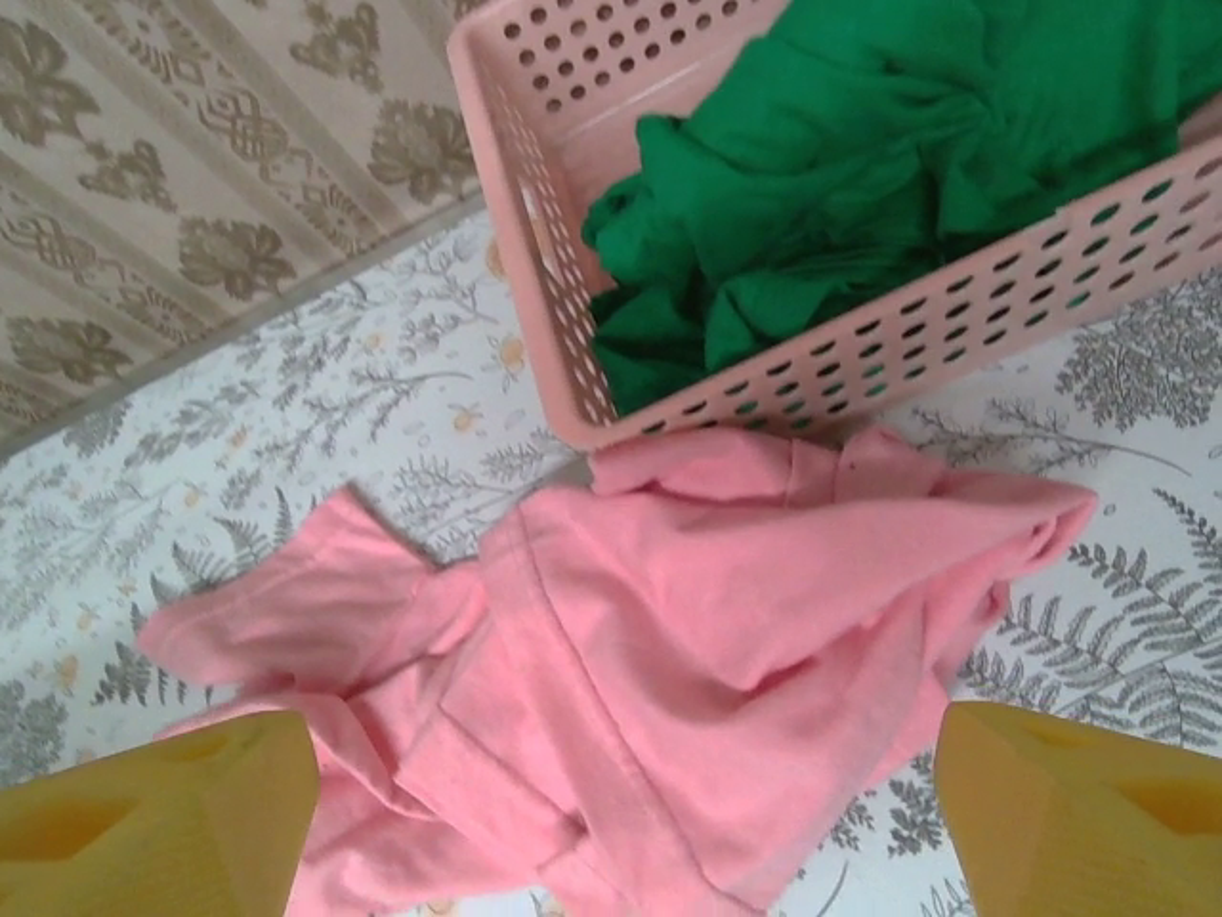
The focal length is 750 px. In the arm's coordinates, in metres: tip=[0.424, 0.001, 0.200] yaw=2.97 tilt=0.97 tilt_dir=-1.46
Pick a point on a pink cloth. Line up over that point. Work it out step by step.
Pink cloth: at (625, 711)
Going straight down, the gripper lands at: (811, 796)
Gap right in the image: about -0.057 m
Gap up in the image: about 0.028 m
Image right, in the arm's axes = (cos(yaw), sin(yaw)) = (cos(2.97), sin(2.97)) = (-0.985, 0.171)
Image up, in the arm's axes = (-sin(yaw), cos(yaw)) = (-0.171, -0.985)
Move = gap right * image right + gap up * image up = -0.057 * (-0.985, 0.171) + 0.028 * (-0.171, -0.985) = (0.051, -0.037) m
Goal = tip + move = (0.424, 0.001) + (0.051, -0.037) = (0.475, -0.036) m
Length of the move = sqrt(0.051^2 + (-0.037)^2) = 0.063 m
Lined up to begin with (within 0.02 m)? 0.063 >= 0.02, so no
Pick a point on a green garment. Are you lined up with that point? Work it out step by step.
Green garment: at (875, 138)
Going straight down, the gripper lands at: (811, 796)
Gap right in the image: about 0.055 m
Gap up in the image: about 0.200 m
Image right, in the arm's axes = (cos(yaw), sin(yaw)) = (cos(2.97), sin(2.97)) = (-0.985, 0.171)
Image up, in the arm's axes = (-sin(yaw), cos(yaw)) = (-0.171, -0.985)
Move = gap right * image right + gap up * image up = 0.055 * (-0.985, 0.171) + 0.200 * (-0.171, -0.985) = (-0.088, -0.188) m
Goal = tip + move = (0.424, 0.001) + (-0.088, -0.188) = (0.336, -0.187) m
Length of the move = sqrt((-0.088)^2 + (-0.188)^2) = 0.208 m
Lined up (within 0.02 m)? 0.208 >= 0.02, so no
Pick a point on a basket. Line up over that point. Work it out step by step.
Basket: at (558, 77)
Going straight down, the gripper lands at: (811, 796)
Gap right in the image: about -0.082 m
Gap up in the image: about 0.340 m
Image right, in the arm's axes = (cos(yaw), sin(yaw)) = (cos(2.97), sin(2.97)) = (-0.985, 0.171)
Image up, in the arm's axes = (-sin(yaw), cos(yaw)) = (-0.171, -0.985)
Move = gap right * image right + gap up * image up = -0.082 * (-0.985, 0.171) + 0.340 * (-0.171, -0.985) = (0.023, -0.349) m
Goal = tip + move = (0.424, 0.001) + (0.023, -0.349) = (0.447, -0.348) m
Length of the move = sqrt(0.023^2 + (-0.349)^2) = 0.350 m
Lined up to begin with (within 0.02 m)? 0.350 >= 0.02, so no
